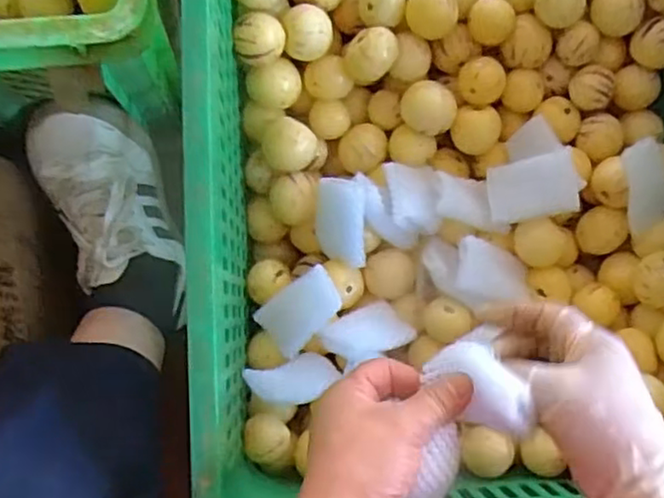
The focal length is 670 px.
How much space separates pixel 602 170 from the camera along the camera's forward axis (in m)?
0.550

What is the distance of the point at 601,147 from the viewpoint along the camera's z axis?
564 millimetres

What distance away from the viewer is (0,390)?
0.436m

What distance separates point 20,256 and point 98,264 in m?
0.063

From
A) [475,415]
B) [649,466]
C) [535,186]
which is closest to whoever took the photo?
[649,466]

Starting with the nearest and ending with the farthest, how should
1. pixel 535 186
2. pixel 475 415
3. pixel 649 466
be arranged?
1. pixel 649 466
2. pixel 475 415
3. pixel 535 186

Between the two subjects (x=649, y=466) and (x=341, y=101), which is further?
(x=341, y=101)

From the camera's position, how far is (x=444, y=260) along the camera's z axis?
21.74 inches

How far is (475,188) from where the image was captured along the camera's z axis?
56.3cm

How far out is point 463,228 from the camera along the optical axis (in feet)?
1.868

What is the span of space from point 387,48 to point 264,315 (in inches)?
9.36

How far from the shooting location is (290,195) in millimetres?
566

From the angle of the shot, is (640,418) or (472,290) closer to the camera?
(640,418)

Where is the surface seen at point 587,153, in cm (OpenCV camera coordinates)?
(21.9, -8.2, 57.0)

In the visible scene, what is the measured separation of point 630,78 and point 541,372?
322 mm

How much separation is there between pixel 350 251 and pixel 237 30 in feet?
0.643

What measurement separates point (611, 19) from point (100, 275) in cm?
46.5

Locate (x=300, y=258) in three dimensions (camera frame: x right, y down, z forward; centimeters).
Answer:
(-2.9, 0.9, 61.9)

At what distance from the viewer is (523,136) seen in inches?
22.20

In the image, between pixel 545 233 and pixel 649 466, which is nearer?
pixel 649 466

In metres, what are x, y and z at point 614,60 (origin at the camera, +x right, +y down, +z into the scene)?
(0.241, -0.161, 0.570)

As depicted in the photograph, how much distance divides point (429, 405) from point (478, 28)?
0.335 m

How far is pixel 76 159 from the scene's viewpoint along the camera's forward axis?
56.7 centimetres
